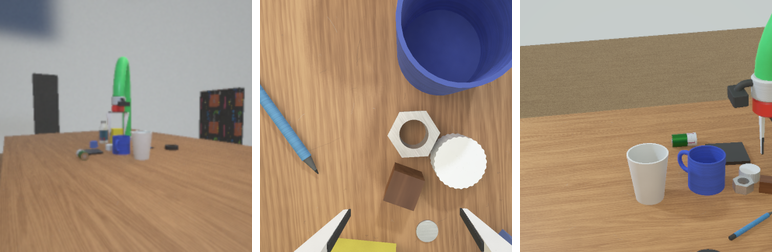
Checking the cube seen at (404, 187) against the surface at (323, 166), the one with less depth is the cube seen at (404, 187).
From the look of it, the mug seen at (460, 34) is 189 mm from the camera.
Going straight from the coin seen at (427, 231) to the cap seen at (458, 160) covers 80 mm.
